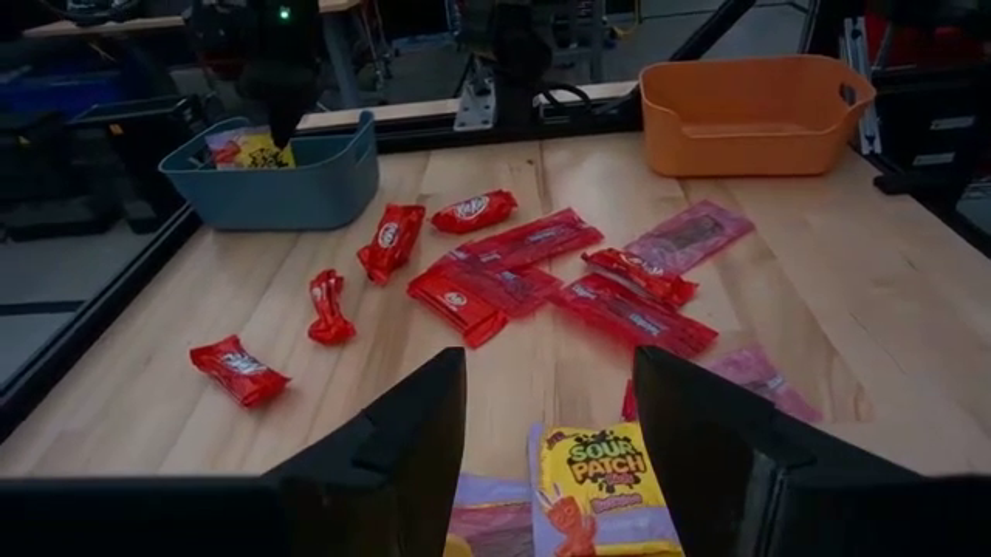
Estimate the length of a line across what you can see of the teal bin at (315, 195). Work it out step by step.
Physical span: about 20.3 cm
Edges: (169, 179), (378, 169)
Span in pixels = sqrt((378 - 169)^2 + (179 - 169)^2) = 209 px
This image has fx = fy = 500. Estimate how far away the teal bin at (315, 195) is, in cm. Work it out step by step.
Depth = focal length * physical span / span in pixels = 500 * 20.3 / 209 = 48.6 cm
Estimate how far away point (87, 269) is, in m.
2.09
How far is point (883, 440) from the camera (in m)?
0.28
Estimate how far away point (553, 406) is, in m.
0.32
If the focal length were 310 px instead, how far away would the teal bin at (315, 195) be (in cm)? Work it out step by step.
Depth = focal length * physical span / span in pixels = 310 * 20.3 / 209 = 30.1 cm
